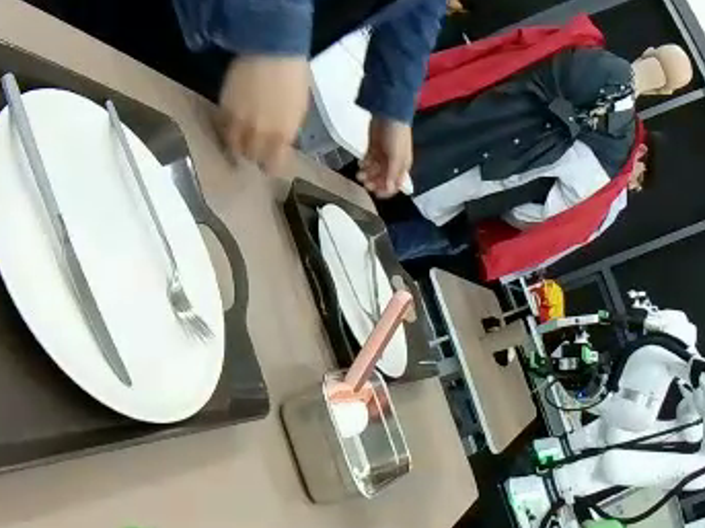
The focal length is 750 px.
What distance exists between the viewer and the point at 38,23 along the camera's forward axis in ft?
1.848

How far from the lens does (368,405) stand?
827 mm

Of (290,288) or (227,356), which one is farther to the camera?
(290,288)

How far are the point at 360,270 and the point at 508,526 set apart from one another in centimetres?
125.1

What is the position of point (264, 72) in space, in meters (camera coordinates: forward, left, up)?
(0.715, 0.086, 0.188)

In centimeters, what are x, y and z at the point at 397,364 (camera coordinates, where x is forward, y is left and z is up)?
(107.5, -6.6, -14.5)

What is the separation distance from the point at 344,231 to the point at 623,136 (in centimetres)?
128.0

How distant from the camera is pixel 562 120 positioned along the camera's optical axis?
2.043 meters

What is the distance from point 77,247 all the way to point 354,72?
1359mm

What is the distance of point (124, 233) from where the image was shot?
54.9cm

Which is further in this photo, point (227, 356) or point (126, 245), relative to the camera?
point (227, 356)

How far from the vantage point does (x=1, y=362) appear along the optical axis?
0.390 m

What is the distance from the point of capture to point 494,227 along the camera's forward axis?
2.262 meters

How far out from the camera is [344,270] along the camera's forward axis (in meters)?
1.019

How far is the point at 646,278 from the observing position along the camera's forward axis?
4675 mm

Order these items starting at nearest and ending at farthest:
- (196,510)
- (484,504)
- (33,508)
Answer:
(33,508)
(196,510)
(484,504)

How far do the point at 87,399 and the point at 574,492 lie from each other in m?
1.954

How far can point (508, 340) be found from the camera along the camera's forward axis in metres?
2.975

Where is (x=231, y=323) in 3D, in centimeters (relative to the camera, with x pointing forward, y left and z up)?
(63.9, 10.5, -5.1)

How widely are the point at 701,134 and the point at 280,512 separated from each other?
4.748 metres

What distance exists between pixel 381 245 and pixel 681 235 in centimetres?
395.1

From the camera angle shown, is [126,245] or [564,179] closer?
[126,245]

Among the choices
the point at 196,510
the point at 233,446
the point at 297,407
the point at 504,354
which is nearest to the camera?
the point at 196,510
